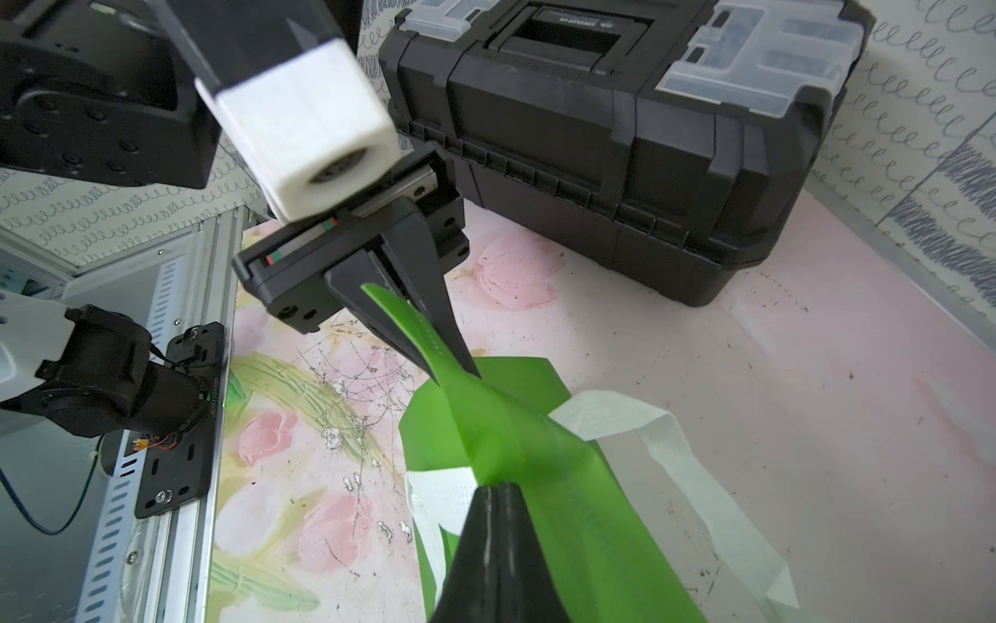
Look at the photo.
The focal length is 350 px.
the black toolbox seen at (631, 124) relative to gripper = right by 9.5cm, then up by 8.4cm, then forward by 21.3cm
